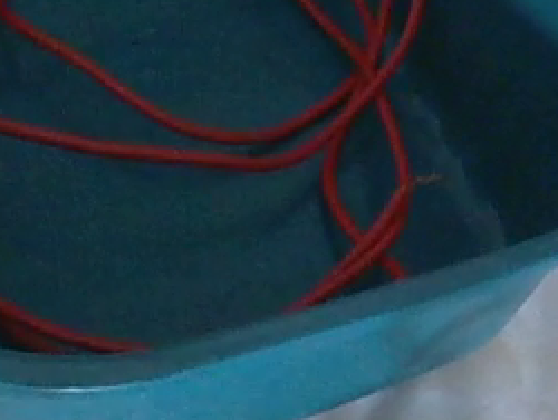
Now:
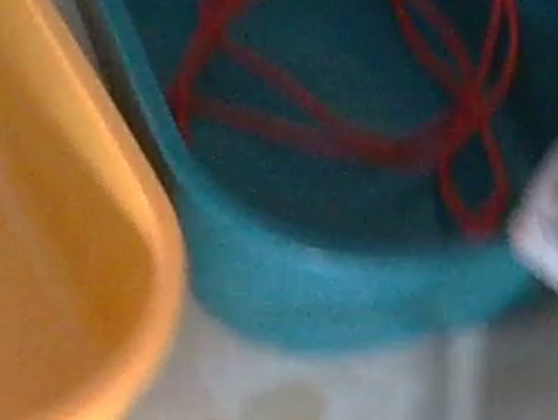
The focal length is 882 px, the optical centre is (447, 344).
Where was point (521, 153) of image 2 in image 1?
[440, 130]
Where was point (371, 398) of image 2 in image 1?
out of view
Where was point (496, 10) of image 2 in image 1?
out of view
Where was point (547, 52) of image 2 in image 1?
out of view
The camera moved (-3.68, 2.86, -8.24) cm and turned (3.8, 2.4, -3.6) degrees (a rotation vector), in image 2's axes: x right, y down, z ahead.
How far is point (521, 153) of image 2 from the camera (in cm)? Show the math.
In image 1: (440, 130)
Lens distortion: small
Without the rotation = (440, 130) rotated by (-3.8, -2.4, 3.6) degrees = (415, 190)
Disparity in x = 415 - 521 = -106 px
Pixels from centre = 415 - 447 = -32 px
Depth = (focal length * move right - pixels from centre * move ahead) / disparity = (882 * (-3.68) - (-32) * (-8.24)) / (-106) = (-3245.76 - 263.68) / (-106) = -3509.44 / (-106) = 33.1 cm
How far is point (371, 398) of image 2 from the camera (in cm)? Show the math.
In image 1: out of view, so can't triangulate
Depth by eye: about 26.3 cm
